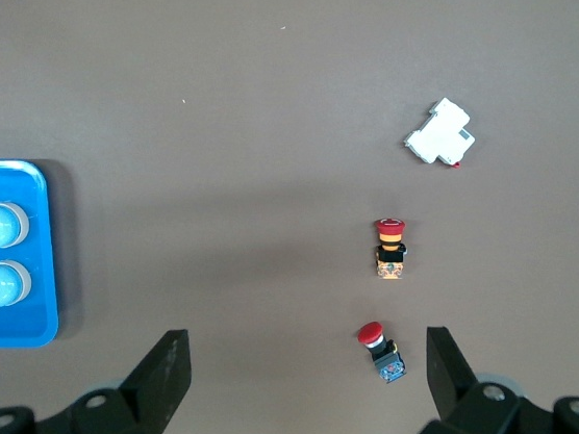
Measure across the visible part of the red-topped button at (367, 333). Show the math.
True size ≈ 3.5 cm
Opposite edges: (358, 338), (381, 327)
Apparent size = √((381 - 358)² + (338 - 327)²) = 25 px
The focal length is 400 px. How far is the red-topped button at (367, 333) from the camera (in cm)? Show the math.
Depth = focal length × true size / apparent size = 400 × 3.5 / 25 = 56.0 cm
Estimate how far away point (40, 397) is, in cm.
60.4
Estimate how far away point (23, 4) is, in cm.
53.8
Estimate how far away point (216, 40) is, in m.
0.538
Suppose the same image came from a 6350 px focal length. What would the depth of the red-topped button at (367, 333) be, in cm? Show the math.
Depth = focal length × true size / apparent size = 6350 × 3.5 / 25 = 889.0 cm
